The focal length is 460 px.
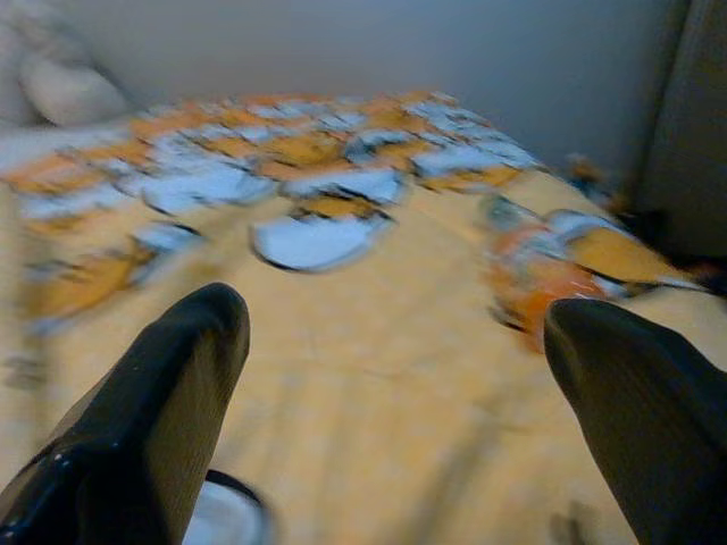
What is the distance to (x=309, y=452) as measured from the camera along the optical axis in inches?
10.13

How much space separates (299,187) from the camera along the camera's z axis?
1.849ft

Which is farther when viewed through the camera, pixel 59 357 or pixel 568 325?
pixel 59 357

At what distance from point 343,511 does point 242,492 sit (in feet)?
0.18

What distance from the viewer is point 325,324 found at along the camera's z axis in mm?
341

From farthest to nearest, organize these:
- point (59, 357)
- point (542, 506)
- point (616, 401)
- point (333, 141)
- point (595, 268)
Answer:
1. point (333, 141)
2. point (595, 268)
3. point (59, 357)
4. point (542, 506)
5. point (616, 401)

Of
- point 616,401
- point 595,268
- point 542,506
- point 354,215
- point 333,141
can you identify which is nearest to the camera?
point 616,401

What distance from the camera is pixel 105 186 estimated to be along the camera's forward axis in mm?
682

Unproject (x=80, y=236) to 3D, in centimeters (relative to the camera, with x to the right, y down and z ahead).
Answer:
(-30.0, -3.5, 49.4)

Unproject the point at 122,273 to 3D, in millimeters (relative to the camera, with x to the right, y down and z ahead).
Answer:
(-202, 3, 391)

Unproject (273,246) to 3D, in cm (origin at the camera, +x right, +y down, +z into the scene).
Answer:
(-8.6, -2.2, 44.9)

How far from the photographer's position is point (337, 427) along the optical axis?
267 mm

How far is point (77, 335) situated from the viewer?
1.064ft

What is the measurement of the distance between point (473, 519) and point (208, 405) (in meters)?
0.20

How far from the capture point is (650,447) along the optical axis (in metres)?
0.07

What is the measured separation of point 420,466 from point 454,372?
6.6 cm

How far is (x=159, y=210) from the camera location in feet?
1.78

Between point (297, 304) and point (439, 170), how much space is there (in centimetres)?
33.3

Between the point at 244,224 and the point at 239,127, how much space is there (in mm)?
583

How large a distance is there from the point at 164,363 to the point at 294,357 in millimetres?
251

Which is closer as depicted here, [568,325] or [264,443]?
[568,325]

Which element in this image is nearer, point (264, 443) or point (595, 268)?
point (264, 443)

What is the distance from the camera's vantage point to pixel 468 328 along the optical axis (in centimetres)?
32.4
